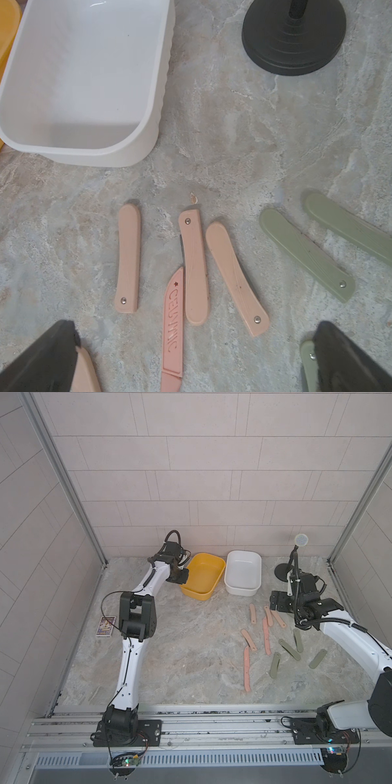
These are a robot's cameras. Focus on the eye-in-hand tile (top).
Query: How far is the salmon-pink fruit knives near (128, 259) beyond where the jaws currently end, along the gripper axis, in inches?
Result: The salmon-pink fruit knives near (128, 259): 6 in.
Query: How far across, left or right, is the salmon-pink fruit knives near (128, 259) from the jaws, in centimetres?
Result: Should be 7 cm to the left.
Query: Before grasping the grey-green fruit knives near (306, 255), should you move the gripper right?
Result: yes
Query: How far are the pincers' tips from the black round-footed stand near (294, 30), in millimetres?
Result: About 315 mm from the black round-footed stand near (294, 30).
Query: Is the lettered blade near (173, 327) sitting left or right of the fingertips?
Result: Left, no doubt.
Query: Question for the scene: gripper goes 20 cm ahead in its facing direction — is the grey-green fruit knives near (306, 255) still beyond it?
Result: no
